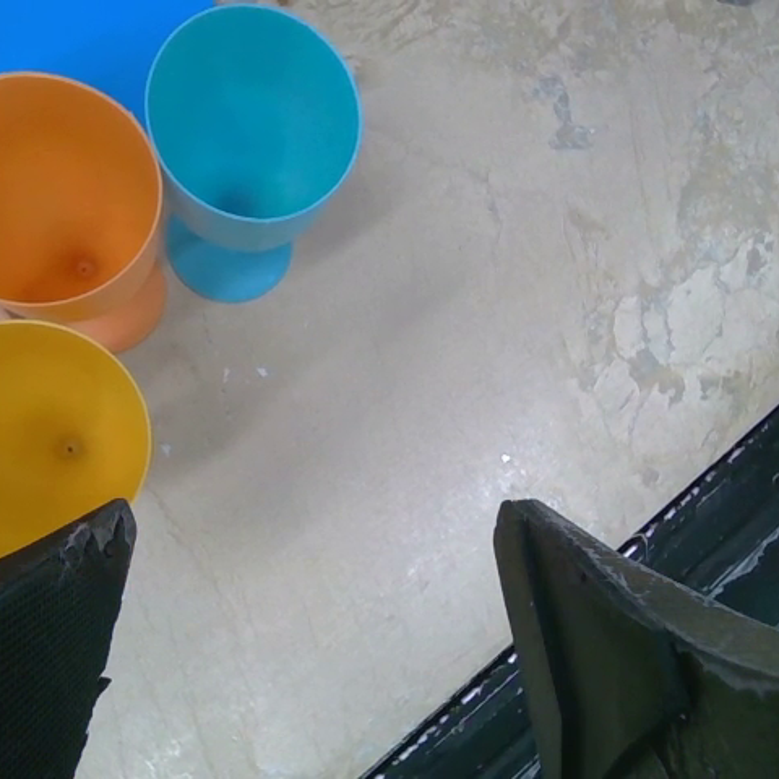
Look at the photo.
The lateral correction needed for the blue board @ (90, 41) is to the left.
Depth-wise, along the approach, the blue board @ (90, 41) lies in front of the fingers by 340 mm.
